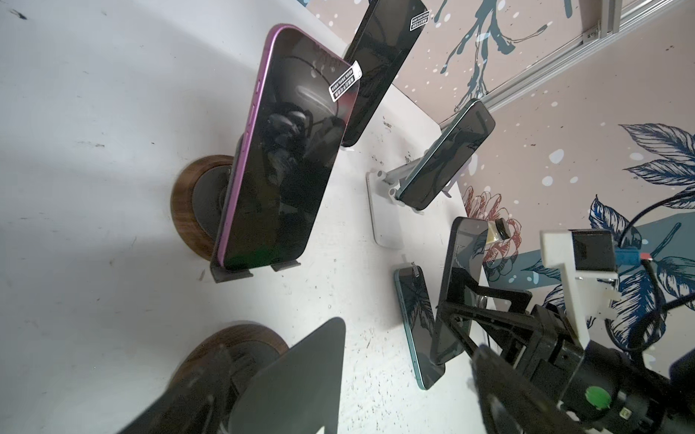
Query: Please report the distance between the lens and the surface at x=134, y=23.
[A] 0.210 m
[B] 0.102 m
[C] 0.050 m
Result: A
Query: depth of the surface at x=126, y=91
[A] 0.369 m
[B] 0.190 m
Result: B
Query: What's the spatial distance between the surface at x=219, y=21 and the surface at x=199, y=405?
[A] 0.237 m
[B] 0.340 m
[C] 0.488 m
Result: B
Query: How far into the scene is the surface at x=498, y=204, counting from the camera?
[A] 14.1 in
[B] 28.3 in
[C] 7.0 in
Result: B
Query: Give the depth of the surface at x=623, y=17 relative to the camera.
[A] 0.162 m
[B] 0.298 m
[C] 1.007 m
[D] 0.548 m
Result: D
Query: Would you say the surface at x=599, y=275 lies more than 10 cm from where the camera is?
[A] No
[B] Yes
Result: B
